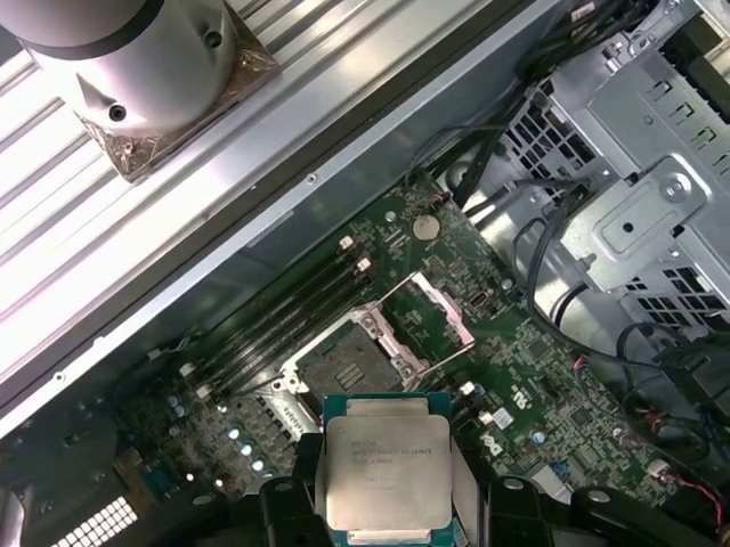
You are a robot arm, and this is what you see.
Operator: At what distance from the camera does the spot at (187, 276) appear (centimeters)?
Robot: 19.4
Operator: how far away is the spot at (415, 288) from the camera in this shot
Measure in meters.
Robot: 0.340
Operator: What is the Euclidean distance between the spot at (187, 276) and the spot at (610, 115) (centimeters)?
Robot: 25.1
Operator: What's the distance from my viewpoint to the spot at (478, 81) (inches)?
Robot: 9.8
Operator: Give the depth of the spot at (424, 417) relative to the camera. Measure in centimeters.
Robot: 15.7
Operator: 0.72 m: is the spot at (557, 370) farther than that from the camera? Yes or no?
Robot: no
